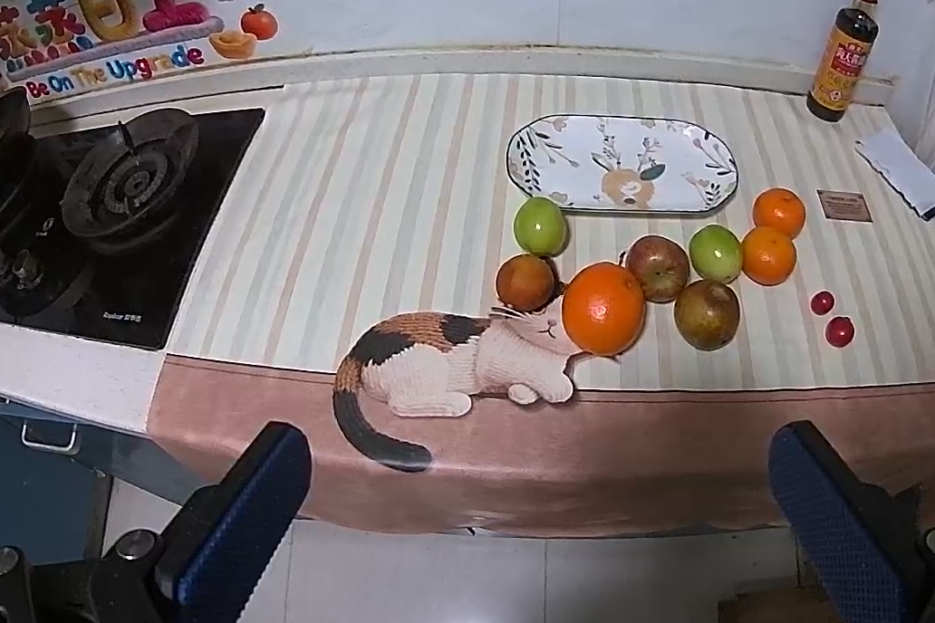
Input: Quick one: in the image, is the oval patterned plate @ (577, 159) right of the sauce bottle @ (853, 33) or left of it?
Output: left
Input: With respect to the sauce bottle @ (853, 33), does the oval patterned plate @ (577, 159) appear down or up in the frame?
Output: down
